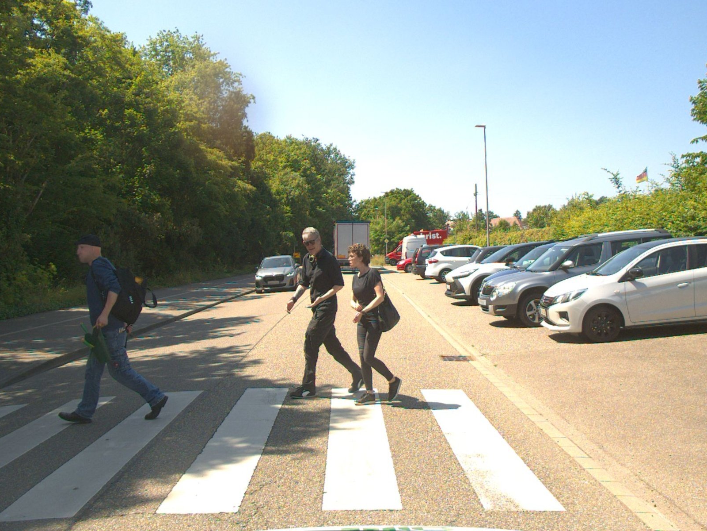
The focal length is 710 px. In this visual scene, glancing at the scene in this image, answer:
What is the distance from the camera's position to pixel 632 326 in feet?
37.6

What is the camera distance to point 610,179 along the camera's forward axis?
25514 millimetres

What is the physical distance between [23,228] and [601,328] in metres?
21.0

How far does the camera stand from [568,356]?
10126 mm

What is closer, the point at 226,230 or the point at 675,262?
the point at 675,262

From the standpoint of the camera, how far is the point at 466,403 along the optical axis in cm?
750

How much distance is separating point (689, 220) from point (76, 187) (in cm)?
2547

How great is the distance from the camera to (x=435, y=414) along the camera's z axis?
22.9 ft

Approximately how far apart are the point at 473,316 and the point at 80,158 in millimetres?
20621

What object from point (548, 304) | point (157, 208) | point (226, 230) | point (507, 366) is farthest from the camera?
point (226, 230)

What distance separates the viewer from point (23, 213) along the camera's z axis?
84.2 feet

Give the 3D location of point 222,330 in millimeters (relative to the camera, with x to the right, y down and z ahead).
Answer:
(-2832, 1326, 15393)

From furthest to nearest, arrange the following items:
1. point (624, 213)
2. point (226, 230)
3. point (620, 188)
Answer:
point (226, 230) > point (620, 188) > point (624, 213)

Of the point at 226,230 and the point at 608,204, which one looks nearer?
the point at 608,204

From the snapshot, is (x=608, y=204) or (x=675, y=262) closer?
(x=675, y=262)

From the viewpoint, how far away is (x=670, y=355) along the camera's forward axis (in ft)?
31.1

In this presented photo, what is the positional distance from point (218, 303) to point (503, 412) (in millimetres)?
19227

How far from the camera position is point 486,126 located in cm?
4257

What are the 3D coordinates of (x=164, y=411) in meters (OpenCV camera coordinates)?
(-1.82, 1.33, 6.88)

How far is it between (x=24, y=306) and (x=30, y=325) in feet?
10.6

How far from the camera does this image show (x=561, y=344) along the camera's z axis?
1147 centimetres

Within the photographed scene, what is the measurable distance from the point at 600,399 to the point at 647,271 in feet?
15.8

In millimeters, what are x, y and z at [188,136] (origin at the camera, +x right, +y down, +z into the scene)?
(-10034, -7499, 43424)
